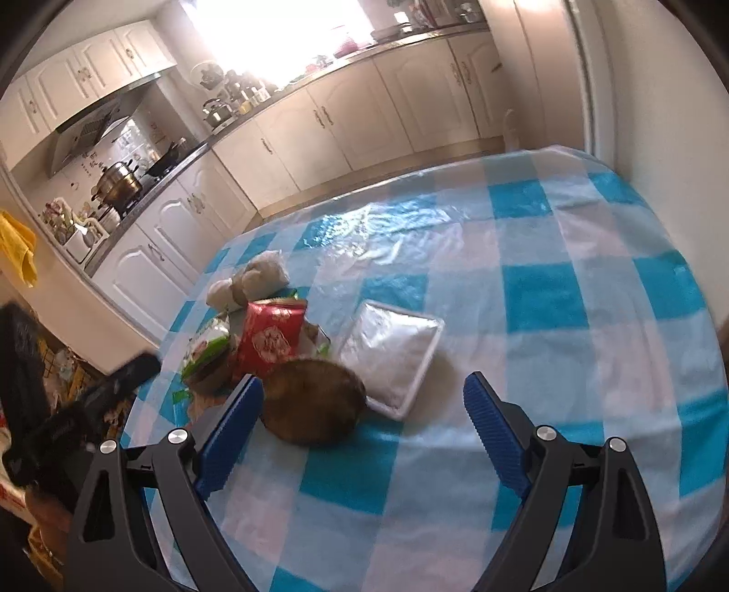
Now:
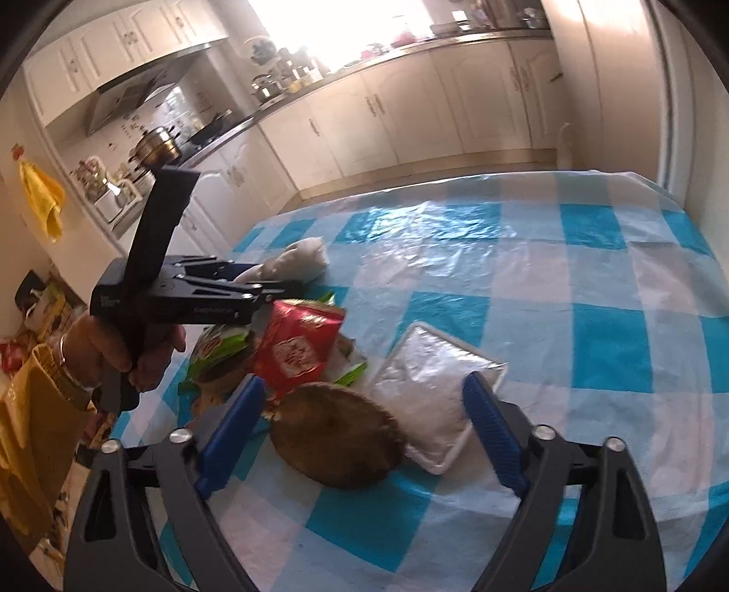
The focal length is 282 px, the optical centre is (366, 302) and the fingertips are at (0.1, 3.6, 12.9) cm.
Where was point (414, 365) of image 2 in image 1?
[368, 335]
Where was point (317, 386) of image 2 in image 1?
[290, 360]
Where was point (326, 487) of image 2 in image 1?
[311, 449]
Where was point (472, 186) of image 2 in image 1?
[410, 183]
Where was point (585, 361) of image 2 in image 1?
[517, 311]
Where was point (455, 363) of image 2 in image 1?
[401, 327]
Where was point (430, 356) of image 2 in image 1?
[380, 325]
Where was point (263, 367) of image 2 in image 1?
[245, 357]
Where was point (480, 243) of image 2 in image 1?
[418, 231]
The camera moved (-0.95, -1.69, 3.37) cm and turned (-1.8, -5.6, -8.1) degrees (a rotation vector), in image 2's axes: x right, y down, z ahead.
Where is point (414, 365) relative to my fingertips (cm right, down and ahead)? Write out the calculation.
Same point in image 1: (368, 335)
Lens distortion: small
Without the rotation = (368, 335) rotated by (1.8, 5.6, 8.1) degrees = (391, 328)
Parallax in y = 328 - 365 = -37 px
Pixels from centre = 328 - 302 = 26 px
Depth = (focal length × move down - pixels from centre × move ahead) / parallax = (282 × (-1.69) - 26 × 3.37) / (-37) = (-476.58 - 87.62) / (-37) = -564.2 / (-37) = 15.2 cm
Right of the camera = (x - centre x) × depth / focal length = (414 - 366) × 15.2 / 282 = 2.6 cm
Down from the camera = (y - centre y) × depth / focal length = (365 - 302) × 15.2 / 282 = 3.4 cm
From the fingertips = (right, down, depth) - fingertips = (2.6, 3.4, 15.2) - (0.1, 3.6, 12.9) = (2.5, -0.2, 2.3) cm
Between the fingers? no
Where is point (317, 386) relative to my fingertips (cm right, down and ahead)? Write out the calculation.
Same point in image 1: (290, 360)
Lens distortion: small
Without the rotation = (290, 360) rotated by (1.8, 5.6, 8.1) degrees = (313, 341)
Parallax in y = 341 - 386 = -45 px
Pixels from centre = 341 - 302 = 39 px
Depth = (focal length × move down - pixels from centre × move ahead) / parallax = (282 × (-1.69) - 39 × 3.37) / (-45) = (-476.58 - 131.43) / (-45) = -608.01 / (-45) = 13.5 cm
Right of the camera ≈ -2.5 cm
Down from the camera ≈ 4.2 cm
From the fingertips = (right, down, depth) - fingertips = (-2.5, 4.2, 13.5) - (0.1, 3.6, 12.9) = (-2.6, 0.6, 0.6) cm
Between the fingers? maybe
